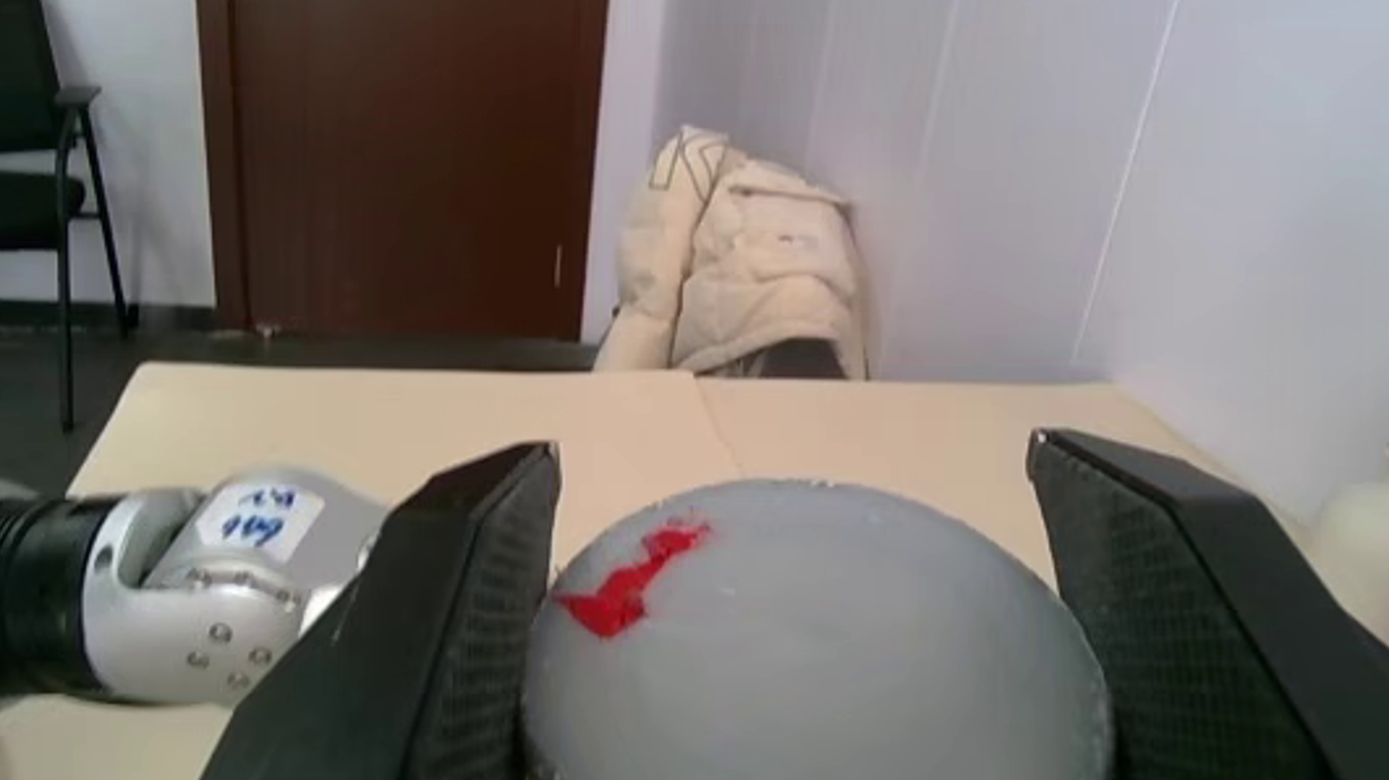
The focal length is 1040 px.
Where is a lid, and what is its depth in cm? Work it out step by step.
Position in the image: (814, 728)
Endpoints: (527, 738), (1113, 738)
Apparent span = 1113 - 527 = 586 px
Actual span: about 4.5 cm
Distance from the camera = focal length * actual span / apparent span = 1040 * 4.5 / 586 = 8.0 cm
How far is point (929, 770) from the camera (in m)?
0.075
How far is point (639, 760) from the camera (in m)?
0.076
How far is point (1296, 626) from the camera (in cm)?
6.5
